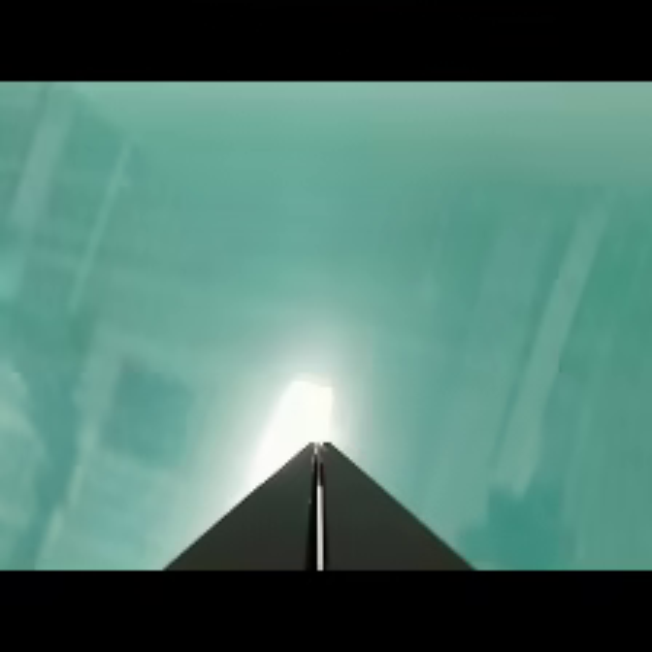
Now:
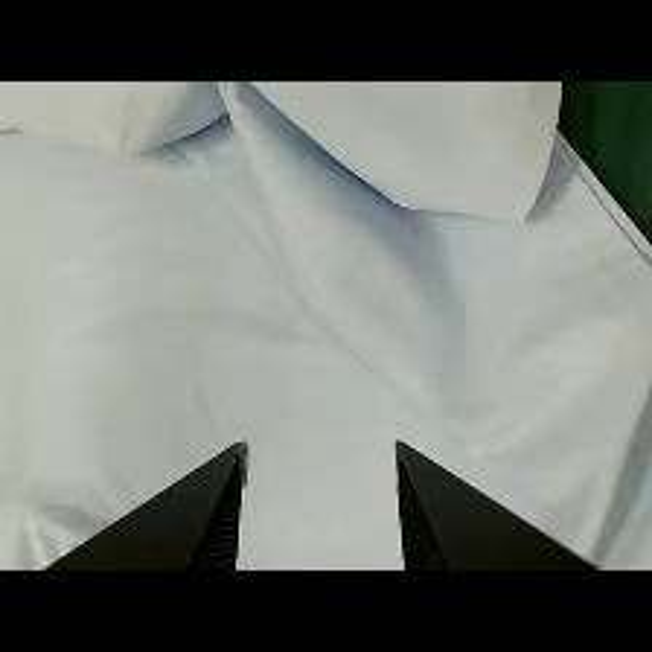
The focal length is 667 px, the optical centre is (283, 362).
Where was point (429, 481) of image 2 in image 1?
on the gripper
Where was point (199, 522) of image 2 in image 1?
on the gripper
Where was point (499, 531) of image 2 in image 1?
on the gripper
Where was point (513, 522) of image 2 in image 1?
on the gripper
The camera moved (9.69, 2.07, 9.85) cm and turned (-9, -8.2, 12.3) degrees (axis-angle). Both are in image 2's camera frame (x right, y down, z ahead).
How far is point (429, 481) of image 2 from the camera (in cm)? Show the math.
In image 1: it moves with the camera, so can't triangulate
Depth by eye ≈ 14.8 cm
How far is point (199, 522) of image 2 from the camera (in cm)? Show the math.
In image 1: it moves with the camera, so can't triangulate
Depth by eye ≈ 12.3 cm
